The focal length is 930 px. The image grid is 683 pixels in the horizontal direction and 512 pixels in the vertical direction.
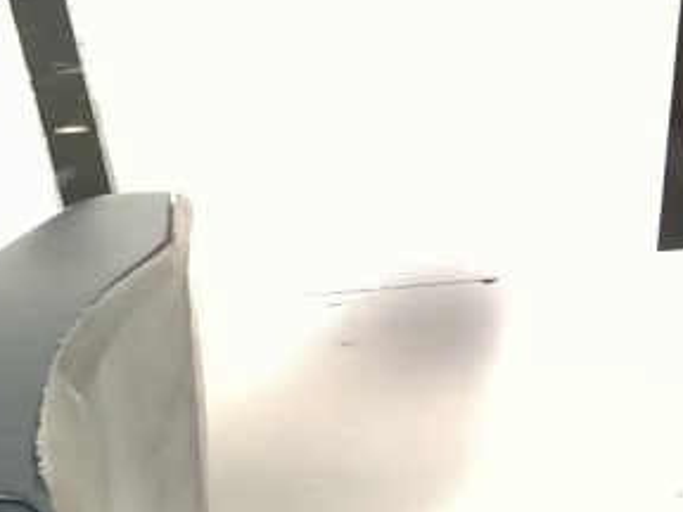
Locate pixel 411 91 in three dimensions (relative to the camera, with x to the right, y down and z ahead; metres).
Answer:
(0.020, -0.049, 0.286)

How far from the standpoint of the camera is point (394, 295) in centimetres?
32.0

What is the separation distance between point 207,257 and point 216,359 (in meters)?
0.042

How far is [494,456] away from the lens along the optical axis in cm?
35.7

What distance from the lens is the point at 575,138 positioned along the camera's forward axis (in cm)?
29.7

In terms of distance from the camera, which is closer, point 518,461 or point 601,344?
point 601,344

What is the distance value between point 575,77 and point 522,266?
6.4cm

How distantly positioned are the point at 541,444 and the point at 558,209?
9.6cm

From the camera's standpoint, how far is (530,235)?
1.026 ft

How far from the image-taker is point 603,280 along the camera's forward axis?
32.2cm

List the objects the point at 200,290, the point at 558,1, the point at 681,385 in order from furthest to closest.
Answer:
the point at 681,385 → the point at 200,290 → the point at 558,1

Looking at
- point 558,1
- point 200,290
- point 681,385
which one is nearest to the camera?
point 558,1

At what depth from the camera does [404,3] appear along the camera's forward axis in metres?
0.274

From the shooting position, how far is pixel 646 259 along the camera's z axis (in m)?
0.319

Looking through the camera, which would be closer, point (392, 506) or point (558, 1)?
point (558, 1)

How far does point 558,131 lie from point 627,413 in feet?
0.375

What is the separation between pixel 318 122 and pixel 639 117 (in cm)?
9.5

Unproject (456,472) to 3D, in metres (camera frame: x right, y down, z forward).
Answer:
(0.042, 0.083, 0.360)

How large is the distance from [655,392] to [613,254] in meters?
0.061

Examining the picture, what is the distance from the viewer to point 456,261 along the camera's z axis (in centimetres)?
31.6

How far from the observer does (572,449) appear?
357 millimetres

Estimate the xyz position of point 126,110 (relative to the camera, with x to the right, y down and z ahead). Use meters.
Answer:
(-0.067, -0.045, 0.283)
